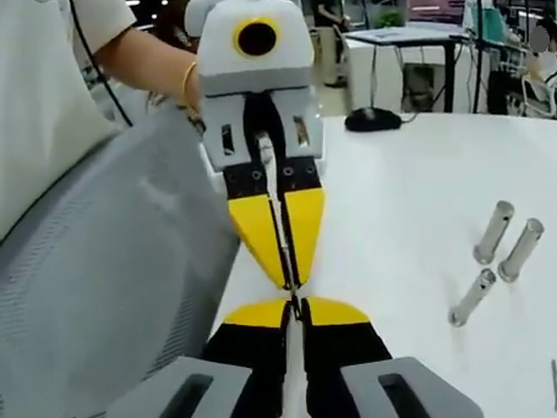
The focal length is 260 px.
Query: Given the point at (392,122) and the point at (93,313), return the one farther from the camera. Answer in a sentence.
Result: I'd go with the point at (392,122).
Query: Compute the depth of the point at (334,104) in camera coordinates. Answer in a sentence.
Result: It's roughly 105.4 inches from the lens.
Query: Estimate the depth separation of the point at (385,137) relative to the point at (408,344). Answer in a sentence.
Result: The point at (385,137) sits 9.8 inches further back.
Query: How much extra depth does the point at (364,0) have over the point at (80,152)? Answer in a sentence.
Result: That's about 129.2 inches.
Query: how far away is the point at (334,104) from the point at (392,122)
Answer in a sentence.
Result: They're about 98.6 inches apart.
